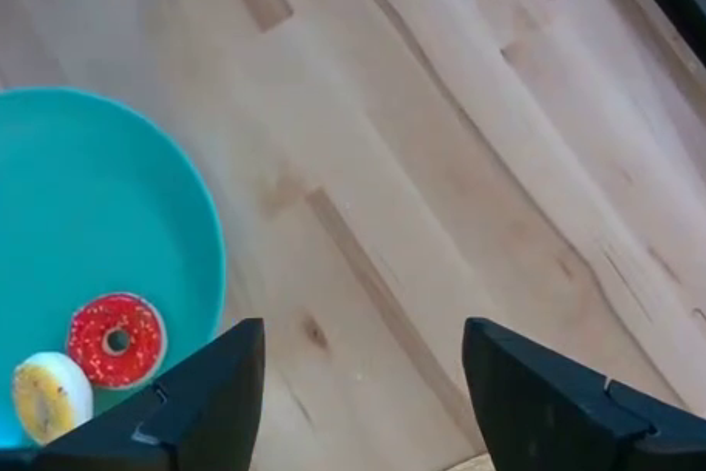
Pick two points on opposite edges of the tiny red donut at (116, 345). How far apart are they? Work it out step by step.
Real size ≈ 4.7 cm
Edge pixels: (80, 366), (158, 313)
Size in the image = √((158 - 80)² + (366 - 313)²) = 94 px
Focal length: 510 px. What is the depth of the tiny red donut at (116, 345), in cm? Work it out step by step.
Depth = focal length × real size / size in the image = 510 × 4.7 / 94 = 25.5 cm
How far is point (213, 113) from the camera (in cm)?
28.9
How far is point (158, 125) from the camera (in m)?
0.288
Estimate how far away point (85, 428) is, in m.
0.062
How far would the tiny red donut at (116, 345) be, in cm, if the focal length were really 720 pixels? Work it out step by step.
Depth = focal length × real size / size in the image = 720 × 4.7 / 94 = 36.0 cm
